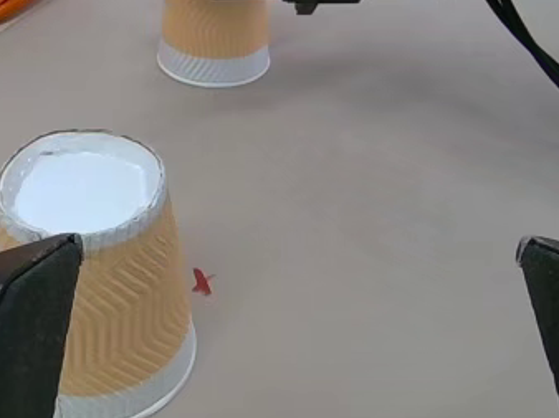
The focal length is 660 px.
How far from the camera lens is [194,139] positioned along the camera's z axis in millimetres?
346

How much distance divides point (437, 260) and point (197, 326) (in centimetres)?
11.2

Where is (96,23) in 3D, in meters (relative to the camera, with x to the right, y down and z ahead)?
(-0.121, -0.123, 0.429)

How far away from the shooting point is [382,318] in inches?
10.49

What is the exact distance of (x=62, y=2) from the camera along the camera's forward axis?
1.472 feet

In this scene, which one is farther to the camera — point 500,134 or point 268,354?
point 500,134

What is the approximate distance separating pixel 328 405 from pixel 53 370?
16.1 centimetres

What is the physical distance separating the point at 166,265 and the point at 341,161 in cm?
15.8

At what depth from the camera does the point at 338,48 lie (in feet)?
1.422

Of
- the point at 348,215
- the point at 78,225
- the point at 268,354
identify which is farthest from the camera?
the point at 348,215

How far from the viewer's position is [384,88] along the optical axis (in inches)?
15.74

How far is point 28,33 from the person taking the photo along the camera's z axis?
1.350ft

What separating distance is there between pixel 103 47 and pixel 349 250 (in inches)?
8.61

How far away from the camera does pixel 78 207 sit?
184 millimetres

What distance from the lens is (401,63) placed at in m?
0.425

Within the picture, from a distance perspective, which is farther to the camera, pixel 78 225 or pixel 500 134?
pixel 500 134

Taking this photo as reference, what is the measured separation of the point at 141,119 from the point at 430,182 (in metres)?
0.157

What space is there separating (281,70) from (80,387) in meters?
0.254

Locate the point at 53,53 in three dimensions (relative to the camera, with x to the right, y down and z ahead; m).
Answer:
(-0.139, -0.096, 0.397)

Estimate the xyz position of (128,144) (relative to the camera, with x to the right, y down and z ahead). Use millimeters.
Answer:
(-47, -20, 202)

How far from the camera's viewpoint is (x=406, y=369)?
249mm

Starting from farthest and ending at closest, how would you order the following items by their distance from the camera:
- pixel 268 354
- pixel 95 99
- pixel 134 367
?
pixel 95 99, pixel 268 354, pixel 134 367
